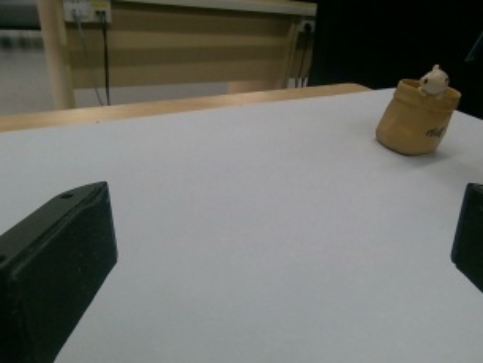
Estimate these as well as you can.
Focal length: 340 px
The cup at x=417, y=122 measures 74 mm across.
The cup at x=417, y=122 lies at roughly 402 mm from the camera.
